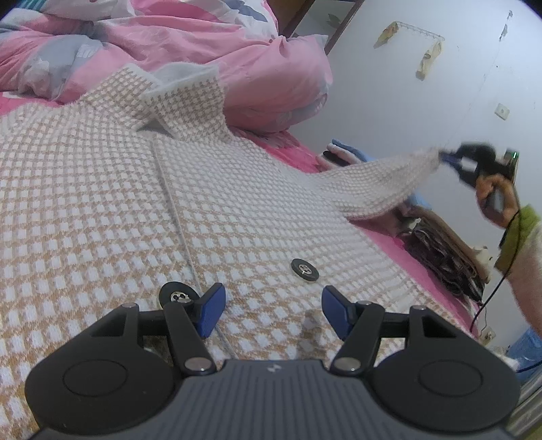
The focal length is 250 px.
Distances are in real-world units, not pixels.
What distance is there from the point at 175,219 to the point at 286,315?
0.11 meters

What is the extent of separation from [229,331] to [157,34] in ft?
1.74

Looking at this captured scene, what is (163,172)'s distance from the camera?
215 mm

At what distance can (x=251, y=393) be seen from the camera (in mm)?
50

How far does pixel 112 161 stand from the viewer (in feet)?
0.63

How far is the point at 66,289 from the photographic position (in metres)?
0.09

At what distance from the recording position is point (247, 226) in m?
0.21

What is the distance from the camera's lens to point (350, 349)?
0.07 meters

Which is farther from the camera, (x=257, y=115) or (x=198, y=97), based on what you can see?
(x=257, y=115)

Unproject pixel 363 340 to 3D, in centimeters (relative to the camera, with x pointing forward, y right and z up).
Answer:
(7.1, 2.9, -3.4)

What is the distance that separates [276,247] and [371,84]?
178.8 cm

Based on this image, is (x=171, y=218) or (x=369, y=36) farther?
(x=369, y=36)

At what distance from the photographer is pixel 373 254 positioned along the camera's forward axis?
0.32 m

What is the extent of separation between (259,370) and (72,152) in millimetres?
234

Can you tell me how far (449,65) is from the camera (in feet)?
3.52

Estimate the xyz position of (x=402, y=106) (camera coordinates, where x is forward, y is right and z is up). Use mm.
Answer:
(1349, 852, 821)

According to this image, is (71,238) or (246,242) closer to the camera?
(71,238)

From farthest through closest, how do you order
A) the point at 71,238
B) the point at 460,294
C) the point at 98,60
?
the point at 460,294 → the point at 98,60 → the point at 71,238

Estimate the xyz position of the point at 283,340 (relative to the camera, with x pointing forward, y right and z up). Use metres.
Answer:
(0.134, 0.006, -0.062)

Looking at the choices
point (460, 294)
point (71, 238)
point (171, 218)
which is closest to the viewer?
point (71, 238)

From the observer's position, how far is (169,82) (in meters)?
0.30

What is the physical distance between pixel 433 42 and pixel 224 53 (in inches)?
66.82

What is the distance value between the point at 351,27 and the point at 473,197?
1.62 m
